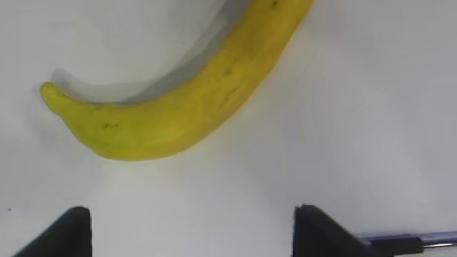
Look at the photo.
The axial distance from the jaws to the banana is 12 cm.
